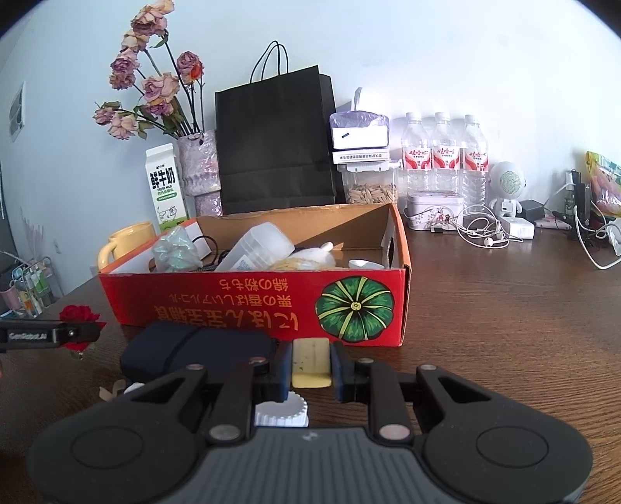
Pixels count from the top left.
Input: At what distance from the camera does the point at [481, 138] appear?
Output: 462 mm
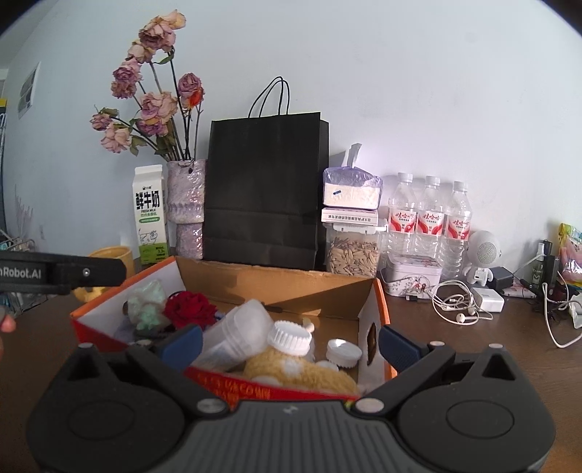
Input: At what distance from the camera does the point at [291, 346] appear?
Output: 231 mm
